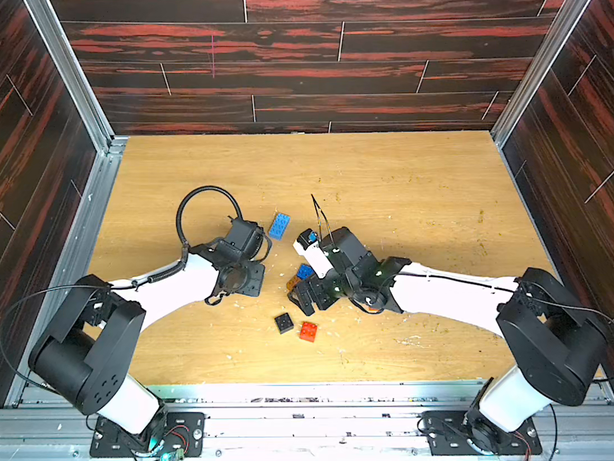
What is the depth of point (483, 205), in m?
1.084
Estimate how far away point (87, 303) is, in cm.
46.7
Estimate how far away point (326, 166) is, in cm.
117.9
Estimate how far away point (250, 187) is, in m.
1.124
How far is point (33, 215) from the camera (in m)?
0.928
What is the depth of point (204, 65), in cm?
104.7
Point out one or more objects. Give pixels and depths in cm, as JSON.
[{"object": "black lego brick", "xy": [283, 322], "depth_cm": 87.1}, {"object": "aluminium front rail frame", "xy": [256, 430], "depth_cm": 76.9}, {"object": "red orange lego brick", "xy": [308, 332], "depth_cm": 85.7}]
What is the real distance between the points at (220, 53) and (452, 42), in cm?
56.9
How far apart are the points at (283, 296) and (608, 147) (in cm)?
74.2
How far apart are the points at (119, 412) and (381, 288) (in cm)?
41.0
